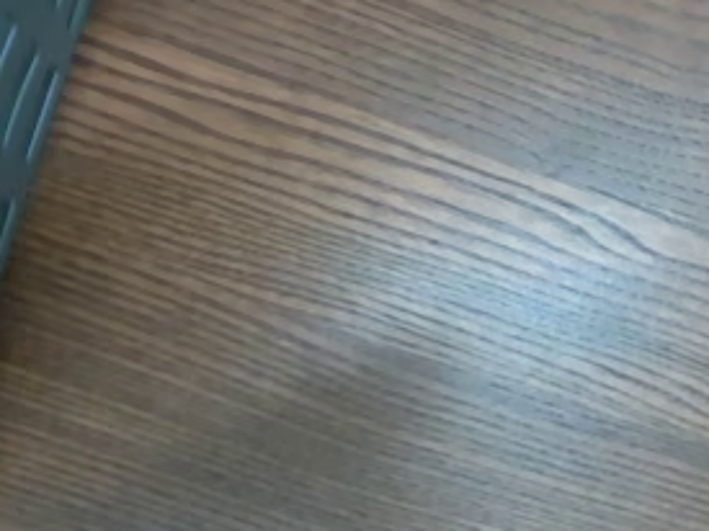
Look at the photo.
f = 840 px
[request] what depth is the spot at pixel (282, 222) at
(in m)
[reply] It's roughly 0.283 m from the lens.
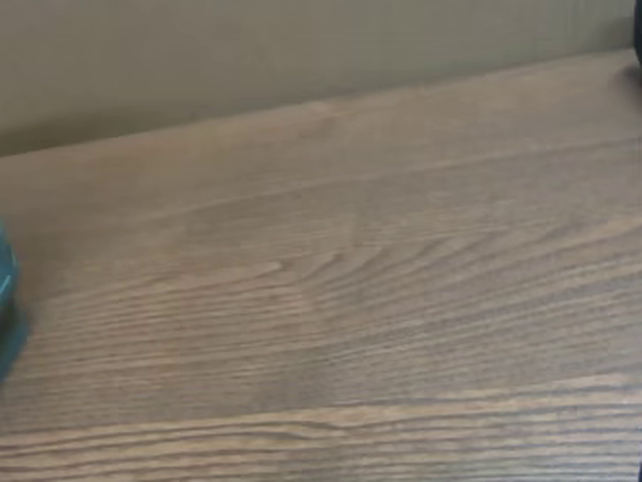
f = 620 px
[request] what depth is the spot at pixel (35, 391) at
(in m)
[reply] It's roughly 0.344 m from the lens.
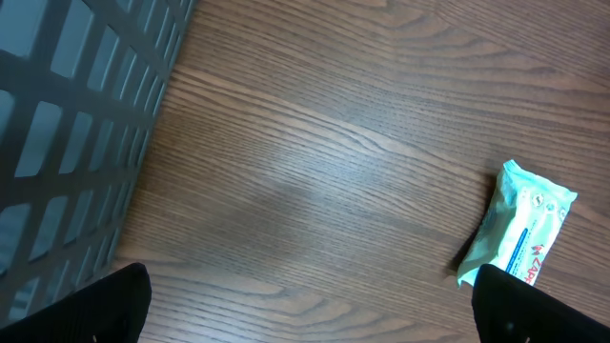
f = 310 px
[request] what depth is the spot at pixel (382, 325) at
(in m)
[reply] It's roughly 0.295 m from the lens.
